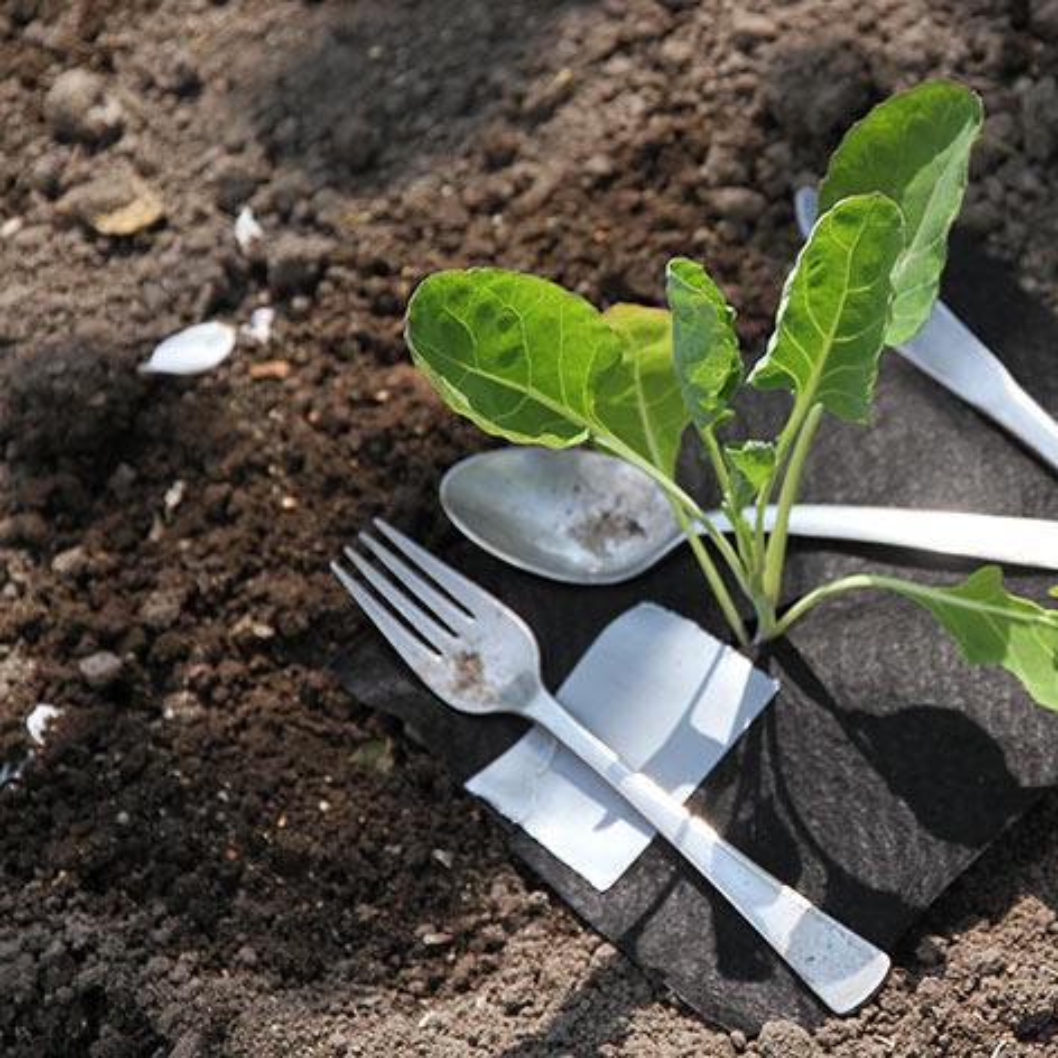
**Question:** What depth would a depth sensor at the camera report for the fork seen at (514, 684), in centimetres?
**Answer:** 57.2 cm

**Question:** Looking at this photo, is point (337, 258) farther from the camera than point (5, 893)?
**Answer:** Yes

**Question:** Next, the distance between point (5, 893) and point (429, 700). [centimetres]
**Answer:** 11.9 cm

